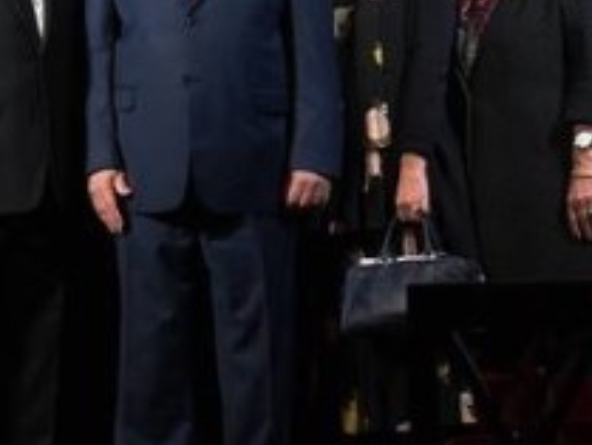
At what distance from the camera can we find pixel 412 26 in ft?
11.0

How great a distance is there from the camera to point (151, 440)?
3073 mm

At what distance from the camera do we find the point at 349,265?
337cm

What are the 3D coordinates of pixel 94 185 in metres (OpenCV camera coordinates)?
(-0.35, -0.06, 3.12)

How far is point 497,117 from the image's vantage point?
133 inches

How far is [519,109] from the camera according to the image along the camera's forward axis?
3380mm

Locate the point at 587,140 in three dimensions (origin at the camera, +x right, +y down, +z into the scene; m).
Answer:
(0.55, -0.15, 3.38)

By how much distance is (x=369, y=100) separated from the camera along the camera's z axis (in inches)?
133

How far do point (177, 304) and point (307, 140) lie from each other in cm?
36

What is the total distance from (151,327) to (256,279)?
7.8 inches

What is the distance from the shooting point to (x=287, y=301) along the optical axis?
3148 millimetres

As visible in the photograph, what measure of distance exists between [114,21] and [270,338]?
2.11 ft

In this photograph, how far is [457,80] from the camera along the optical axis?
136 inches

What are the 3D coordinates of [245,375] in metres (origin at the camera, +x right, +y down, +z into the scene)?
(-0.09, 0.26, 3.08)

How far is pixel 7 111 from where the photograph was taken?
10.3ft
